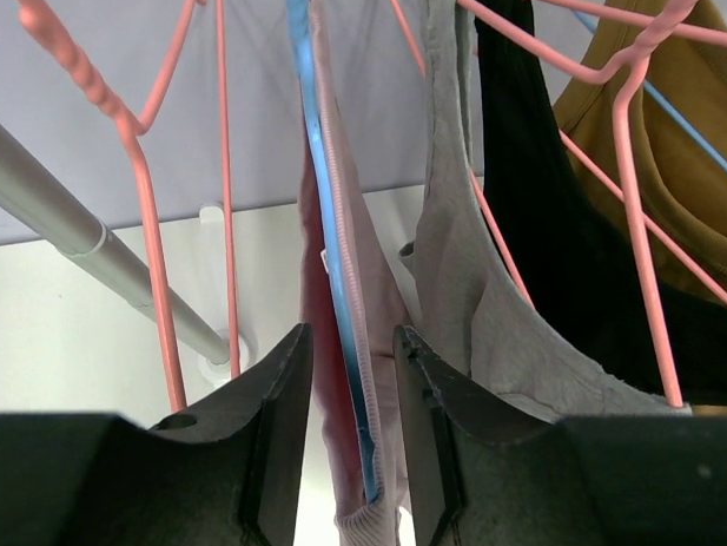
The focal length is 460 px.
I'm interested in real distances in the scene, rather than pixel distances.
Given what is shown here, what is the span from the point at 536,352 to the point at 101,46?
352 mm

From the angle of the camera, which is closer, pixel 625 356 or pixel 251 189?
pixel 625 356

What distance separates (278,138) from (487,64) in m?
0.248

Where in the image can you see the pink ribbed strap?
(352, 282)

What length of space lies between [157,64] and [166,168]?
140mm

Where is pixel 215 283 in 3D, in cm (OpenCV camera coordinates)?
(-17.3, 1.2, 53.4)

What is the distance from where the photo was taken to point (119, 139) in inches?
16.43

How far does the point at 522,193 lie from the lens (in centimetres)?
30.8

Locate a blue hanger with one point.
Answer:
[328, 202]

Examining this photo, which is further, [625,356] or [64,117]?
[64,117]

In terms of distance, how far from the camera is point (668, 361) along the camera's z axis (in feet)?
0.499

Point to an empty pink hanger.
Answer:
(149, 225)

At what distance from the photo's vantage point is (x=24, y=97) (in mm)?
352

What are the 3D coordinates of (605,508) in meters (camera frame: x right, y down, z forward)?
(0.018, 0.017, 0.033)

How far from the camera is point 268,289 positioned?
1.782 ft

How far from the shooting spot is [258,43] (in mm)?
347

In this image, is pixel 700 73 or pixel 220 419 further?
pixel 700 73

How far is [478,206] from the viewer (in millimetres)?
259

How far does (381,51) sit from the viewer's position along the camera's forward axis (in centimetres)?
37.7

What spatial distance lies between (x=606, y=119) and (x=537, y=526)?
35.3cm
